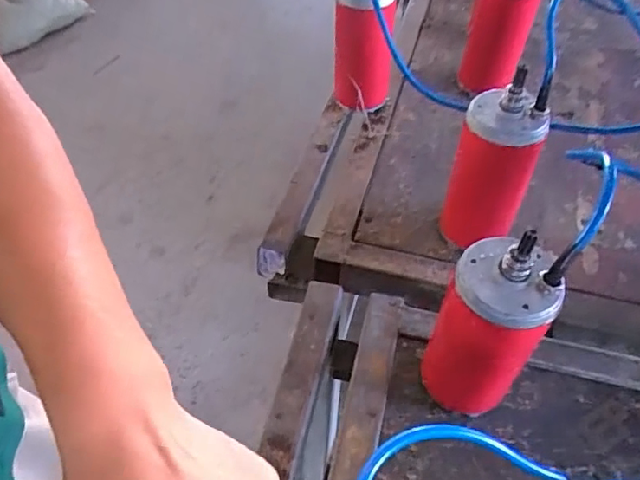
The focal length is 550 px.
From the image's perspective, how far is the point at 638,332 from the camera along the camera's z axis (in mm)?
594

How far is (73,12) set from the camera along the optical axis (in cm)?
225.0

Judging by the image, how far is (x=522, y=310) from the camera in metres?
0.386

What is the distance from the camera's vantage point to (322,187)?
0.726 meters

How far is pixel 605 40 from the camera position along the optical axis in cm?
87.9

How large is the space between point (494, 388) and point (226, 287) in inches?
45.38

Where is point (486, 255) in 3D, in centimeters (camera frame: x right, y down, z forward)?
(12.1, 1.1, 41.3)

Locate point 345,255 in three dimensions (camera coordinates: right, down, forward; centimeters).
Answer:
(2.9, 1.7, 63.2)

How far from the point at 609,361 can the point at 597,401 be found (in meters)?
0.046

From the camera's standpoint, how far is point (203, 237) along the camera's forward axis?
162.2 cm

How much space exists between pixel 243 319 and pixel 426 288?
3.063 ft

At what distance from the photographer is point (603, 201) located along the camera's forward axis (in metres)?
0.366

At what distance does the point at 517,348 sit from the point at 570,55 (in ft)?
2.078

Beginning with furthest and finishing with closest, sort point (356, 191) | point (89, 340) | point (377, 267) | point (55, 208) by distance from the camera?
1. point (356, 191)
2. point (377, 267)
3. point (55, 208)
4. point (89, 340)

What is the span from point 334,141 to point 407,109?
114 mm

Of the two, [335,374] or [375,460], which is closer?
[375,460]

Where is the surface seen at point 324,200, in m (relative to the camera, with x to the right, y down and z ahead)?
(0.005, -0.051, 0.712)

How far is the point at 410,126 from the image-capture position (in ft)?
2.519

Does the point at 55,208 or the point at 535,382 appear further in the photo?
the point at 535,382

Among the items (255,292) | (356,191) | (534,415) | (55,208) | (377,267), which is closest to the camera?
(55,208)

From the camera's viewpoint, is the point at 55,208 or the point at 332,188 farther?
the point at 332,188

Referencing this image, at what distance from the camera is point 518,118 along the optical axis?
0.520 m

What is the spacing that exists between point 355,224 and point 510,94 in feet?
0.755
